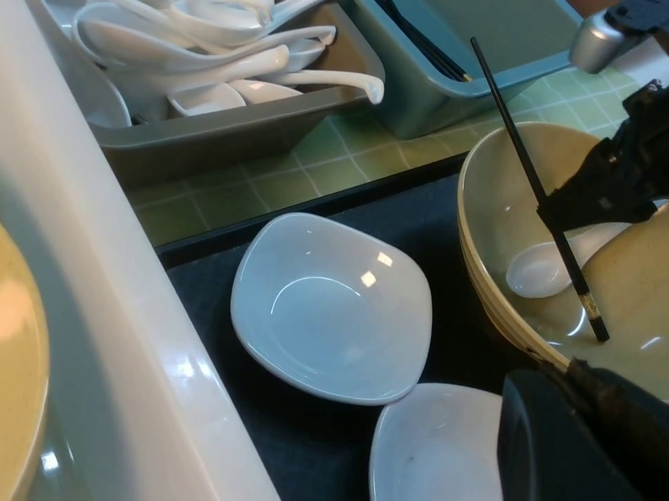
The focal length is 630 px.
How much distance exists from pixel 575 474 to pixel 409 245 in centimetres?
39.6

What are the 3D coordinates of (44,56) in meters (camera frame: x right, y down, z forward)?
(-0.128, -0.086, 0.278)

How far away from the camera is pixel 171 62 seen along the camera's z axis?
406mm

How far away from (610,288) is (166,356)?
370 mm

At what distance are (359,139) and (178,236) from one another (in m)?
0.192

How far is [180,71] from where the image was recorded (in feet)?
1.365

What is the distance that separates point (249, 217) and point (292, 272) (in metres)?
0.062

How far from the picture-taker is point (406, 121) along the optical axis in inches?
20.90

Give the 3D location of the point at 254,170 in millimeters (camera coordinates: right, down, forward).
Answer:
(-62, -62, 481)

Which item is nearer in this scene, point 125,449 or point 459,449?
point 125,449

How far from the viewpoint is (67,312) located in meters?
0.275

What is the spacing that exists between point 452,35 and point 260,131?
0.325 metres

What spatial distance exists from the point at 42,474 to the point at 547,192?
0.395m

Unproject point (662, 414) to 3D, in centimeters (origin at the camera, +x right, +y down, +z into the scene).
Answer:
(5.0, 2.5, 9.7)

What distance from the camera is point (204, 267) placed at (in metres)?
0.410

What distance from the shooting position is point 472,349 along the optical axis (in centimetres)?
44.2

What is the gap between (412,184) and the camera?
1.695 feet

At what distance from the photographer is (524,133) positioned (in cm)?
46.6

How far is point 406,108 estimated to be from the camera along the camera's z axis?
1.698 feet

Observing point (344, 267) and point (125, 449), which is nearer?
point (125, 449)
